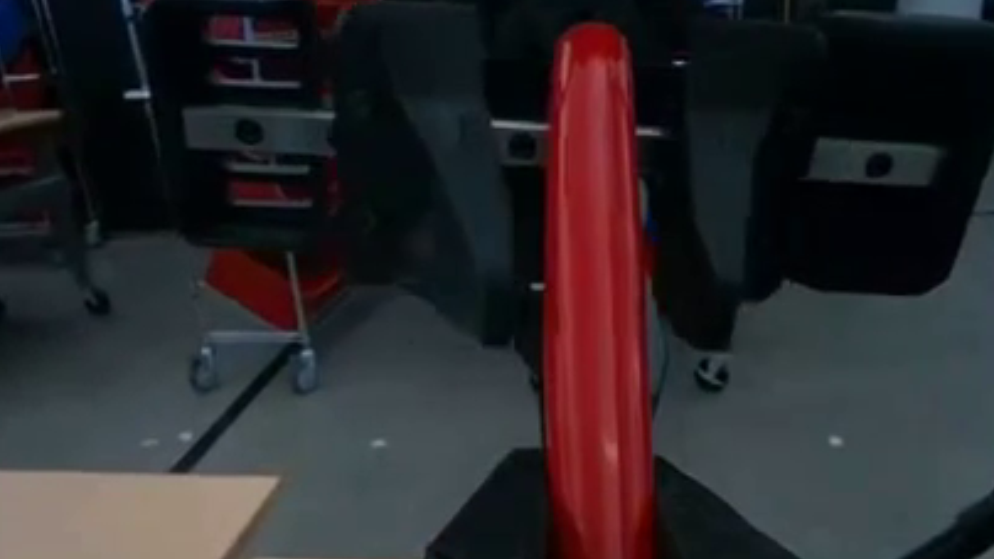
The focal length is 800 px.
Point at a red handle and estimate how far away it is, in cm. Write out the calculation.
Position in the image: (594, 370)
Edge pixels: (546, 407), (651, 404)
Span in the image = √((651 − 546)² + (407 − 404)²) = 105 px
Actual span ≈ 1.3 cm
Depth = focal length × actual span ÷ span in the image = 800 × 1.3 ÷ 105 = 9.9 cm
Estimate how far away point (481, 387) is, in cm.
313.3
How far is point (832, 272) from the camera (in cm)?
21.1
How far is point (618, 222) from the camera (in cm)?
10.7
